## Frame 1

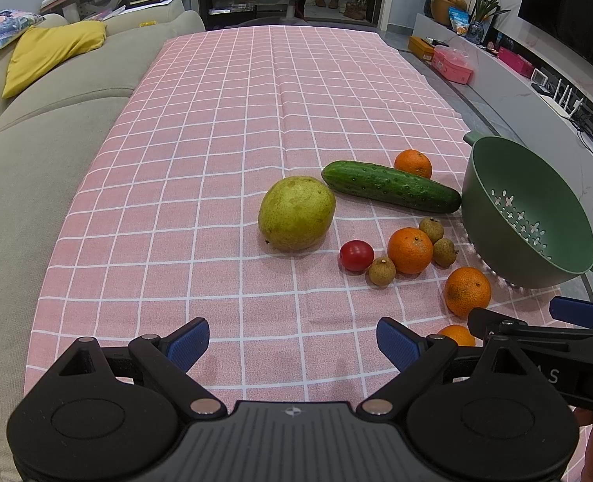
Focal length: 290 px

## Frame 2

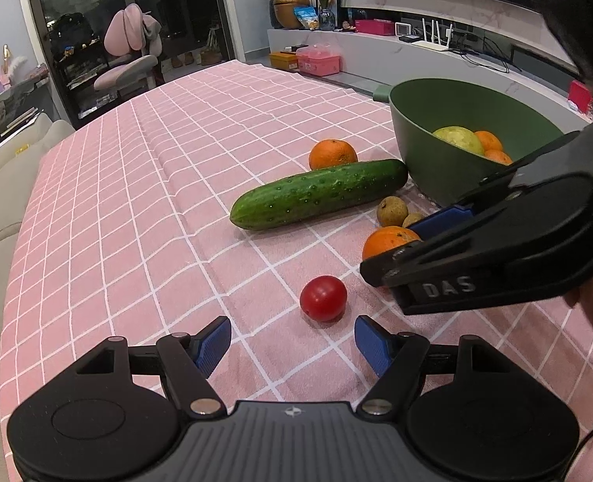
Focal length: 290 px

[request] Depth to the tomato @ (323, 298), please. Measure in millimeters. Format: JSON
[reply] {"result_mm": 175}
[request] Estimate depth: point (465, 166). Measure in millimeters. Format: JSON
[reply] {"result_mm": 175}
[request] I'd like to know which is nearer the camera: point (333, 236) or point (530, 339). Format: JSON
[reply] {"result": "point (530, 339)"}
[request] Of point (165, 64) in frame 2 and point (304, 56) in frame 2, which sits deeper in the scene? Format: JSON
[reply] {"result": "point (165, 64) in frame 2"}
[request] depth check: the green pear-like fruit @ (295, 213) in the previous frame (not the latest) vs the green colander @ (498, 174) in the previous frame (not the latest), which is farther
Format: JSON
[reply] {"result": "green colander"}
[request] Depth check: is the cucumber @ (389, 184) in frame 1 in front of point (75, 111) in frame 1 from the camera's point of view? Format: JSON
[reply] {"result": true}
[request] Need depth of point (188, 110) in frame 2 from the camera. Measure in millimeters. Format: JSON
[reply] {"result_mm": 496}
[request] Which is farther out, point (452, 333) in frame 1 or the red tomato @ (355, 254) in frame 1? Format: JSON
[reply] {"result": "red tomato @ (355, 254) in frame 1"}
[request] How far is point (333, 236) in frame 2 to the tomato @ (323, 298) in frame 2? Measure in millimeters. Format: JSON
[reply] {"result_mm": 73}
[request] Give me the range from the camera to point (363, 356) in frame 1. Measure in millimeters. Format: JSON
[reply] {"result_mm": 220}
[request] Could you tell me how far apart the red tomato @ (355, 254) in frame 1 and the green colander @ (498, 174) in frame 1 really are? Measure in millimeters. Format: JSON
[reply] {"result_mm": 255}
